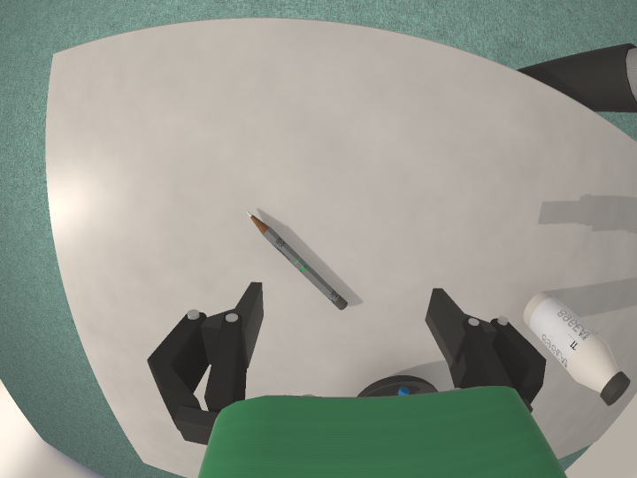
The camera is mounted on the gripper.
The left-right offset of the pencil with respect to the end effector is 1.2 inches to the left.
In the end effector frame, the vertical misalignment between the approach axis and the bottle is 3.2 inches down.
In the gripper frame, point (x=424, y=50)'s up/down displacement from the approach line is 6.1 inches up.
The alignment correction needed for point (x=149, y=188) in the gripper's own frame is 6.7 inches to the left and 1.5 inches up.
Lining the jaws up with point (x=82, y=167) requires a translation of 10.3 inches to the left and 2.7 inches up.
